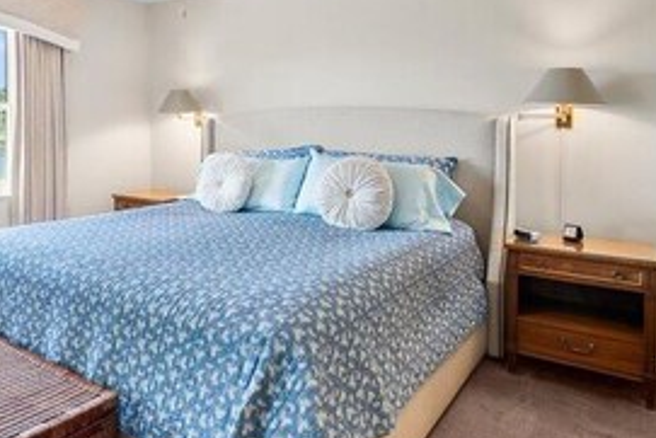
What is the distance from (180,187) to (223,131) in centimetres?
77

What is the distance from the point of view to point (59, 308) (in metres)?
2.14

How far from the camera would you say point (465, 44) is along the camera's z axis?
12.2ft

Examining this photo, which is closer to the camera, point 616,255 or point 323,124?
point 616,255

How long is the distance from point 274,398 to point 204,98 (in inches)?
141

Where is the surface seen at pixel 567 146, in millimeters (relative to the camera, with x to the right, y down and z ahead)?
(1305, -457, 3553)

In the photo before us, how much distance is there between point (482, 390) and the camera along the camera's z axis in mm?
3224

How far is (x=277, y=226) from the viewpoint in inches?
123

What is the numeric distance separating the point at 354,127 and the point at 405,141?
377 mm

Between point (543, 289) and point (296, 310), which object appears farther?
point (543, 289)

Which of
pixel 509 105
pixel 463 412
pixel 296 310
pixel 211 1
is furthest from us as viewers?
pixel 211 1

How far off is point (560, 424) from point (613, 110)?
167 centimetres

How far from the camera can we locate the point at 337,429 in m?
1.82

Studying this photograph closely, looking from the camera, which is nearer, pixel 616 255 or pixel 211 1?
pixel 616 255

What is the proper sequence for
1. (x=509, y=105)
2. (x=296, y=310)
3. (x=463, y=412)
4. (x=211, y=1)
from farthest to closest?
(x=211, y=1) → (x=509, y=105) → (x=463, y=412) → (x=296, y=310)

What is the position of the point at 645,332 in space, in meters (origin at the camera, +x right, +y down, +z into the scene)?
(1.40, 0.48, 3.09)

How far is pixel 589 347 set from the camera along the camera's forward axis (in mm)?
3229

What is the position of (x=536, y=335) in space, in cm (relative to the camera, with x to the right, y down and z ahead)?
(101, 56, 335)

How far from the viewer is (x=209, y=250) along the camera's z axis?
2.53 meters

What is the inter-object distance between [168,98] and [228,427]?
3443mm

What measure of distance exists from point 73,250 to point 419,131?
2.33 meters

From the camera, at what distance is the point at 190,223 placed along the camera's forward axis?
3111 millimetres

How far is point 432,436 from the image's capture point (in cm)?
277
